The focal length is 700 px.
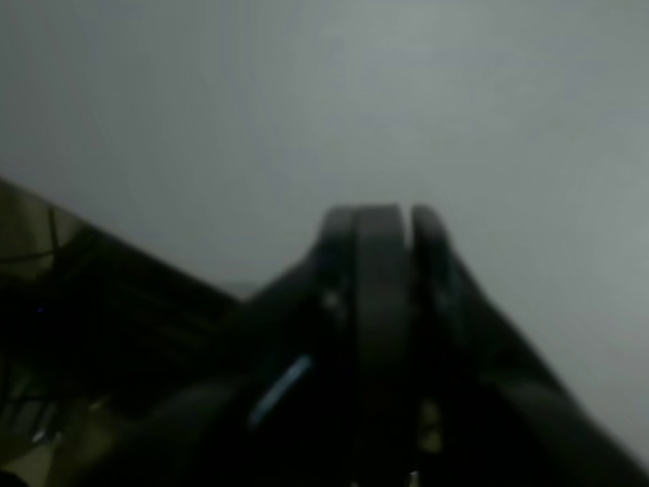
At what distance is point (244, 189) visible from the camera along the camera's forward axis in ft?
0.611

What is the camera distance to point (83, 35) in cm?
19.9

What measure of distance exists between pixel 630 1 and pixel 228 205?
0.116 meters

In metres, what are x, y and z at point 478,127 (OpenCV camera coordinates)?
(0.040, -0.030, 0.178)

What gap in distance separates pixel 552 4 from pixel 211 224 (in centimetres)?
10.5

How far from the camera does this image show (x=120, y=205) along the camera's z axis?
19.1 centimetres

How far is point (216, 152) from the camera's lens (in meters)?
0.189

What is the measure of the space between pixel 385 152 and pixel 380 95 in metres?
0.015

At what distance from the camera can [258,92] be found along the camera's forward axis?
0.620ft

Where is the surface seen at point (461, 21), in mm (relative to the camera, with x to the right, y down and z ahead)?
(36, -58, 182)

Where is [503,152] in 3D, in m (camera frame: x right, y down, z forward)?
(0.046, -0.023, 0.176)

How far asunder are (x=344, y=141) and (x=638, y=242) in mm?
79

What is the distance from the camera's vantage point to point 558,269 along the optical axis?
170 mm

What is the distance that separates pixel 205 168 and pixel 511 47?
0.086 m

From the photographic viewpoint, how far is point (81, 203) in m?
0.192

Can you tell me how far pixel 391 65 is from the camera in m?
0.184

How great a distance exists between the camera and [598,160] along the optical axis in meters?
0.172

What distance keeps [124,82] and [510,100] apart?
103 millimetres
